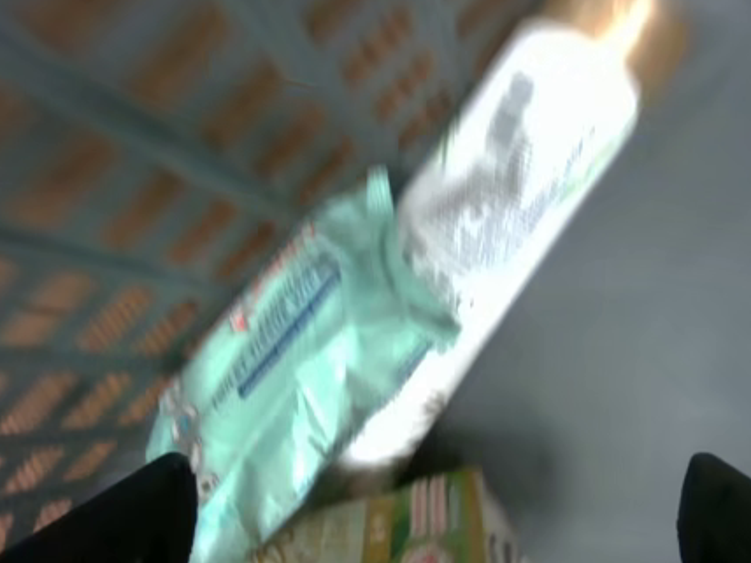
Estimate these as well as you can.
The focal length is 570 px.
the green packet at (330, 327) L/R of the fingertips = Left.
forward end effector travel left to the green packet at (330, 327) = 7.3 cm.
